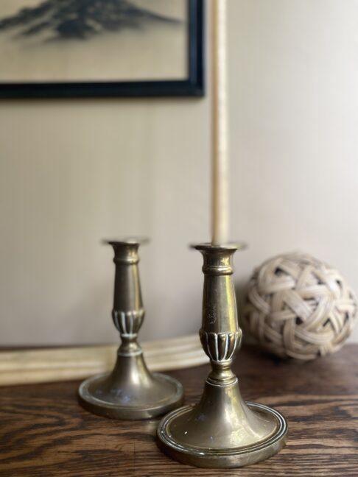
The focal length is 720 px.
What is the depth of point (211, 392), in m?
0.617
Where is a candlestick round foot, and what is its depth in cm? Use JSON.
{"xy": [220, 442], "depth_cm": 59.1}
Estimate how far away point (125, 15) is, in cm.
91.7
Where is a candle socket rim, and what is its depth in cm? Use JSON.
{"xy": [219, 246], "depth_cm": 59.2}
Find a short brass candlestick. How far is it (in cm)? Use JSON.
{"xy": [221, 394], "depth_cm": 61.3}
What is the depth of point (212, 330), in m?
0.607
